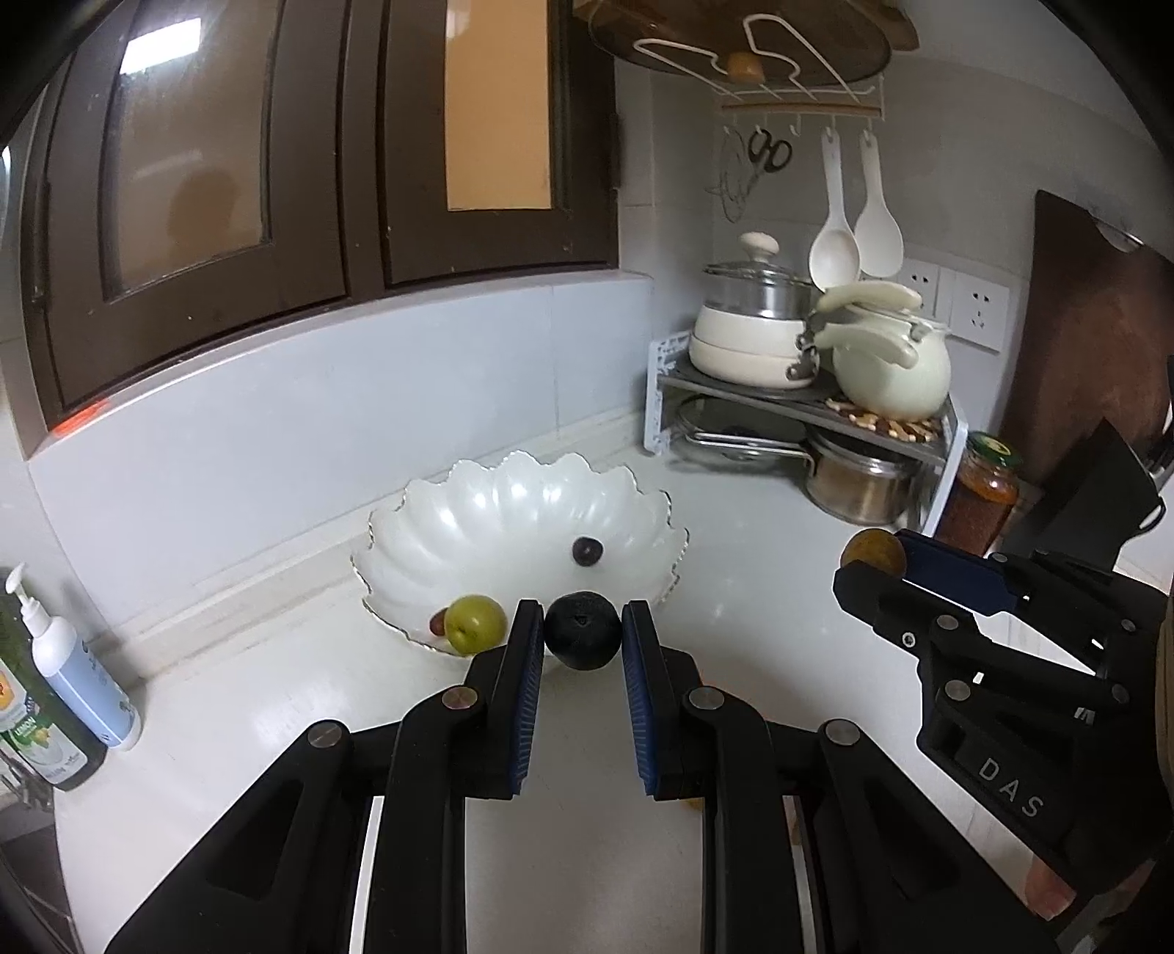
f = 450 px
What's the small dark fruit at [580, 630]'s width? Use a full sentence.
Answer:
A gripper closing on the small dark fruit at [580, 630] needs an opening of about 22mm.
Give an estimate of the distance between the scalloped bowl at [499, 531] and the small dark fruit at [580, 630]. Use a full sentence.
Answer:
As the crow flies, the scalloped bowl at [499, 531] to the small dark fruit at [580, 630] is 368mm.
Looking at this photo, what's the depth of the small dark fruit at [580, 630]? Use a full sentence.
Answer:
Seen from the camera, the small dark fruit at [580, 630] lies at a depth of 115mm.
